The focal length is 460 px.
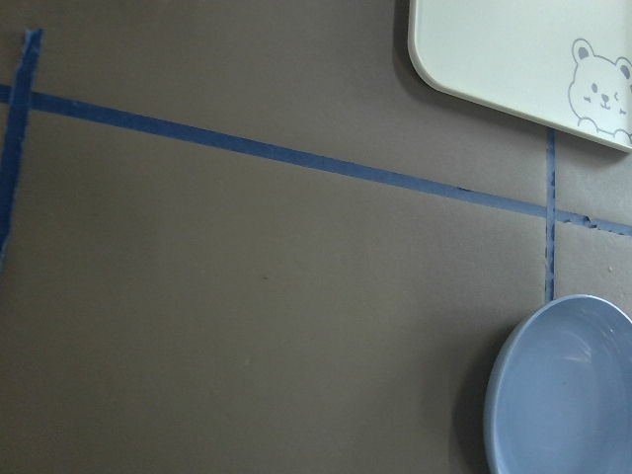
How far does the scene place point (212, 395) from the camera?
273mm

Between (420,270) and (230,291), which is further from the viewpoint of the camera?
(420,270)

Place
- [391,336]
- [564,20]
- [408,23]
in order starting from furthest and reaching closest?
[564,20]
[408,23]
[391,336]

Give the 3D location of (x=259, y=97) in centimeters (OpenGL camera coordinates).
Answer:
(-3.8, 9.4, -30.1)

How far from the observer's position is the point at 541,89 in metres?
0.41

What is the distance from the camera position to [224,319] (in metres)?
0.28

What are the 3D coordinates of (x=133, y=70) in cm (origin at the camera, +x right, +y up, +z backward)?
(-10.8, 10.0, -27.1)

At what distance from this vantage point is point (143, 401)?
0.26 m

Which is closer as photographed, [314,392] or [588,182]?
[314,392]

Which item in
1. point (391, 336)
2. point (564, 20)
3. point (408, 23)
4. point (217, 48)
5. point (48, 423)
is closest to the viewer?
point (48, 423)

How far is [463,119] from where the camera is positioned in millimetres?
372

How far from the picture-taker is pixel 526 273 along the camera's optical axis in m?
0.39

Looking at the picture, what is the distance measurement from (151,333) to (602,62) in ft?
1.55

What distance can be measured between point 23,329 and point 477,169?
33.1 cm

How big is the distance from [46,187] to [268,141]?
13.1 cm

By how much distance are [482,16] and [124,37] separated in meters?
0.28

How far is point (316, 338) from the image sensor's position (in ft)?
1.00

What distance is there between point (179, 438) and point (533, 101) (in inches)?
14.99

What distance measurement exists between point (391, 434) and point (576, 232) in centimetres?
25.1

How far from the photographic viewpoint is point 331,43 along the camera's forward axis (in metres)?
0.33

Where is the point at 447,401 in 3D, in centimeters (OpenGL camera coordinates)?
(9.8, -12.1, -34.3)

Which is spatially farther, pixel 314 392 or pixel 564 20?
pixel 564 20

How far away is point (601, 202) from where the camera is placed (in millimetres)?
434
